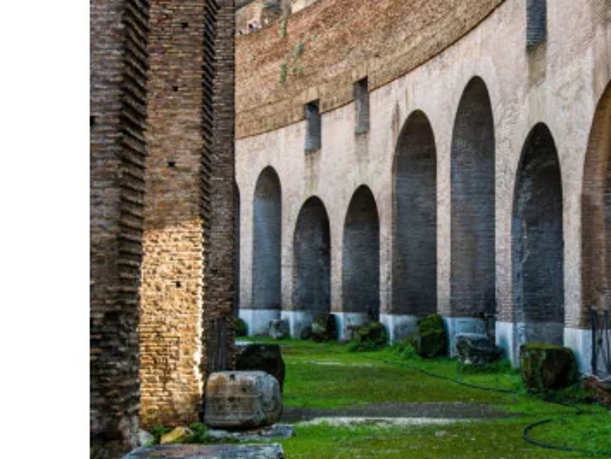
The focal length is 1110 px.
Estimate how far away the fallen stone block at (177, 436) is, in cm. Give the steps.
Endpoints: (160, 437), (192, 433)
Real size ~ 23.9 cm
Apparent size = sqrt((192 - 160)**2 + (437 - 433)**2) = 32 px
Depth = focal length * real size / apparent size = 1110 * 23.9 / 32 = 829.0 cm
